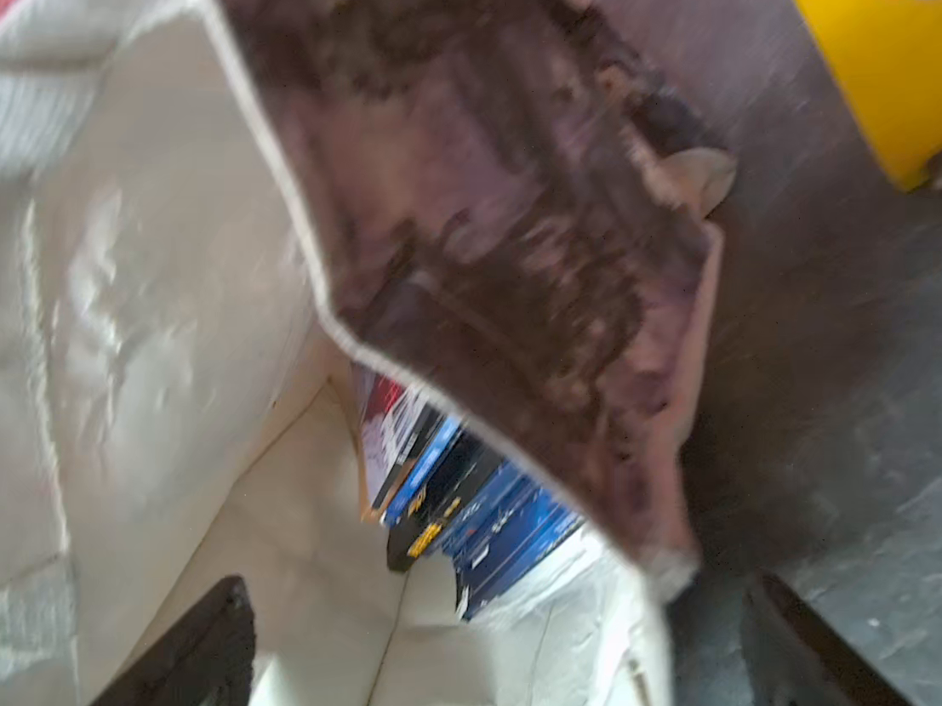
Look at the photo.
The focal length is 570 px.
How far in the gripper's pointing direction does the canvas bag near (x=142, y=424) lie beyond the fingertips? 0.12 m
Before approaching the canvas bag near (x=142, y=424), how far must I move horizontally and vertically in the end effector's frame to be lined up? left: 0.14 m; down: 0.06 m
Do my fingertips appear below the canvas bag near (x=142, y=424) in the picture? yes
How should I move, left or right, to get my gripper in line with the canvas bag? left
